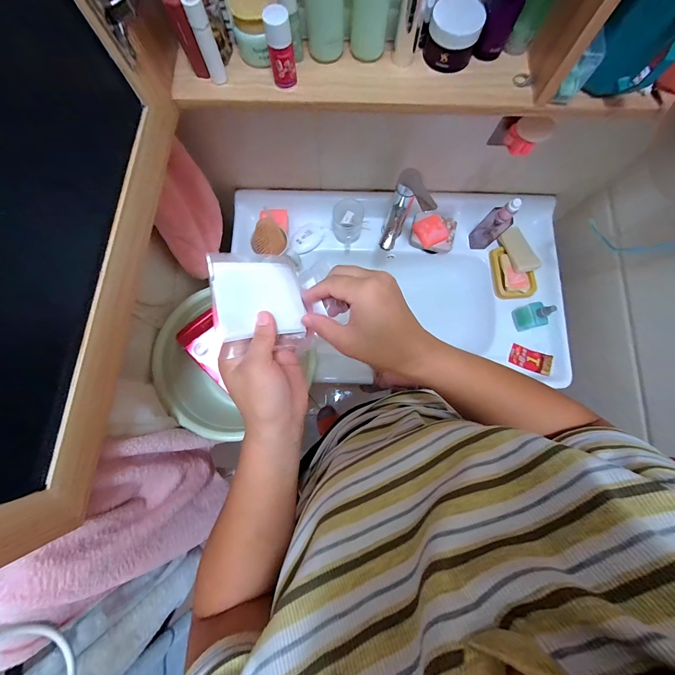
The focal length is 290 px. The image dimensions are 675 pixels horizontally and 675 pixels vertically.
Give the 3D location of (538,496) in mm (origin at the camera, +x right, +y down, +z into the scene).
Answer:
(129, 102, 186)

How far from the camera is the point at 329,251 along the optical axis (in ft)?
2.446

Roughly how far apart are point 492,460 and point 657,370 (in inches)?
23.95

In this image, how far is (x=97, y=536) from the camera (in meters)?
0.340

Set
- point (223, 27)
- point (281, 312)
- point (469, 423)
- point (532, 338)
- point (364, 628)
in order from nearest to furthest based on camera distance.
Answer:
1. point (364, 628)
2. point (469, 423)
3. point (281, 312)
4. point (223, 27)
5. point (532, 338)

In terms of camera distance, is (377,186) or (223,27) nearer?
(223,27)

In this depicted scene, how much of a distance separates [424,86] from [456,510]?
1.688 ft

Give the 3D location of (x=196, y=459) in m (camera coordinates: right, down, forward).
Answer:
(-0.269, 0.232, 0.553)

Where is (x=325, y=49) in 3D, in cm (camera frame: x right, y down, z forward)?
(-1.6, -38.1, 38.3)

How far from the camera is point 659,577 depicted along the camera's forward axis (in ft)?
0.467

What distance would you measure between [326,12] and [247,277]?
357mm

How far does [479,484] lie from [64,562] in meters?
0.411

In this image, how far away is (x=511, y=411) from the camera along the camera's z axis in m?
0.286

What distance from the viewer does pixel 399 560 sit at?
191 mm

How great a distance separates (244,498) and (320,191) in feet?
2.307

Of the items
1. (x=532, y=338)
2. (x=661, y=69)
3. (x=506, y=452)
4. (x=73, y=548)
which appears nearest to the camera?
(x=506, y=452)

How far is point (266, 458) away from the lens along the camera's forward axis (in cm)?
26.2

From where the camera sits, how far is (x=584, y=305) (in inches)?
27.01

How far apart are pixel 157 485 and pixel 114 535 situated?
8.6 centimetres

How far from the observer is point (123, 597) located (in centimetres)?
39.2

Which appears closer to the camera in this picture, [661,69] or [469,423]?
[469,423]

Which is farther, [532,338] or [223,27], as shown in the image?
[532,338]

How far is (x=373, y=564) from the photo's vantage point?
0.635ft
